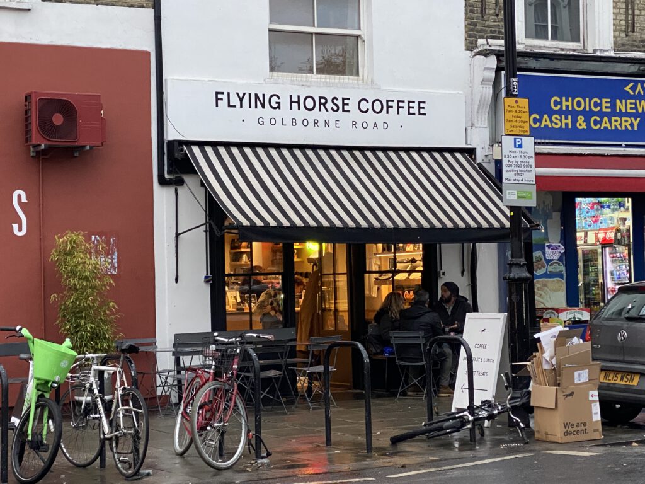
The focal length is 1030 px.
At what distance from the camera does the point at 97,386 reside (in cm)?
903

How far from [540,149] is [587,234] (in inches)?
78.8

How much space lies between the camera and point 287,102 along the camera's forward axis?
13711 millimetres

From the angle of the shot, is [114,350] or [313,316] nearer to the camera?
[114,350]

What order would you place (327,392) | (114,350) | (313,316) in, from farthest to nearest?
(313,316) → (114,350) → (327,392)

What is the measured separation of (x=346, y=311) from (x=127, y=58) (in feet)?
16.0

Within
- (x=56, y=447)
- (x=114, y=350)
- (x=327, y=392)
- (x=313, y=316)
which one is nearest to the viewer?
(x=56, y=447)

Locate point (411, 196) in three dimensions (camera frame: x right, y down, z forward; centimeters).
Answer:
(117, -59, 1359)

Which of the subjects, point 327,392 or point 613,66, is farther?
point 613,66

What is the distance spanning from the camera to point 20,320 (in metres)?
12.2

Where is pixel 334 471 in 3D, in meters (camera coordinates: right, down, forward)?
(0.10, 1.95, 8.80)

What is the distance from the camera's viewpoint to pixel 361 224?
12.6 m

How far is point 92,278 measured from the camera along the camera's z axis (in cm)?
1202

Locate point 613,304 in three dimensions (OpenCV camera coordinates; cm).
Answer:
(315, 67, 1121)

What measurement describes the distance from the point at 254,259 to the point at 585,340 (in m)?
4.99

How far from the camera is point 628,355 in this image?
10.7m

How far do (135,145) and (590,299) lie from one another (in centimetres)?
750

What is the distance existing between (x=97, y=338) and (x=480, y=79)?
6.58m

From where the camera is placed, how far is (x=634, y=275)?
1633 cm

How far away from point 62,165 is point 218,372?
4.14 metres

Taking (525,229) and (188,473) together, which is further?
(525,229)

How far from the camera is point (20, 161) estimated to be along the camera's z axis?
12.2 meters

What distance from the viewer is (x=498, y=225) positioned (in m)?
13.4
